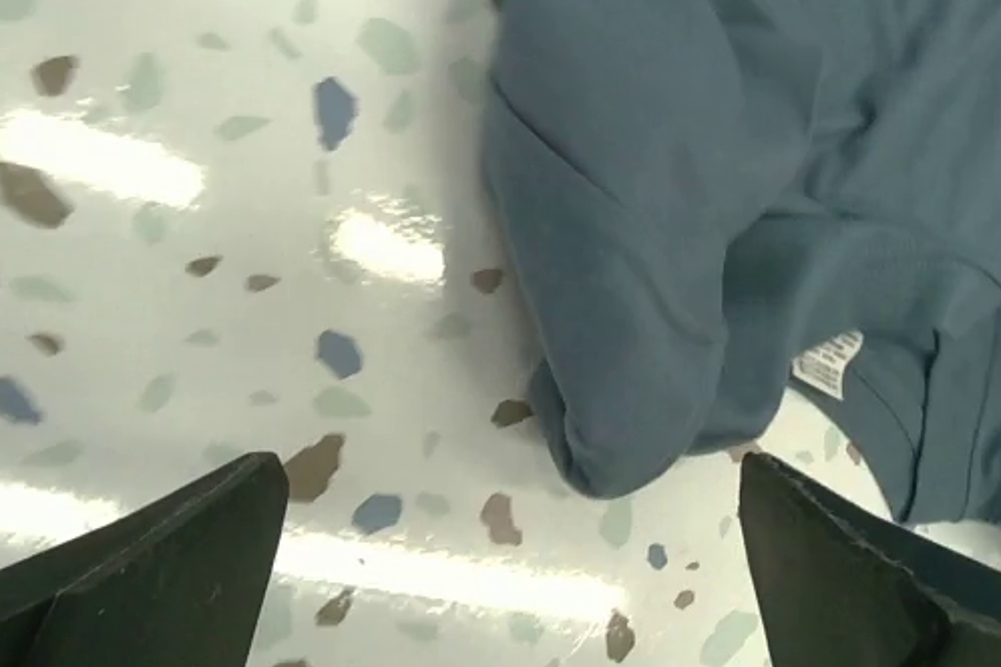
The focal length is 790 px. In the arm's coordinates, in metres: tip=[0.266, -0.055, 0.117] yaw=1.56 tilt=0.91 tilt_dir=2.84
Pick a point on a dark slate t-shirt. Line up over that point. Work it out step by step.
Dark slate t-shirt: pixel (987, 127)
Spot straight below the gripper: (404, 420)
Error right in the picture ≈ 0.251 m
Error up in the picture ≈ 0.120 m
Picture right, in the arm's axes = (cos(yaw), sin(yaw)) = (cos(1.56), sin(1.56)) = (0.011, 1.000)
Picture up, in the arm's axes = (-sin(yaw), cos(yaw)) = (-1.000, 0.011)
Move = error right * picture right + error up * picture up = 0.251 * (0.011, 1.000) + 0.120 * (-1.000, 0.011) = (-0.117, 0.252) m
Goal = tip + move = (0.266, -0.055) + (-0.117, 0.252) = (0.149, 0.197) m
Length of the move = sqrt((-0.117)^2 + 0.252^2) = 0.278 m
Lined up already (within 0.02 m)? 0.278 >= 0.02, so no
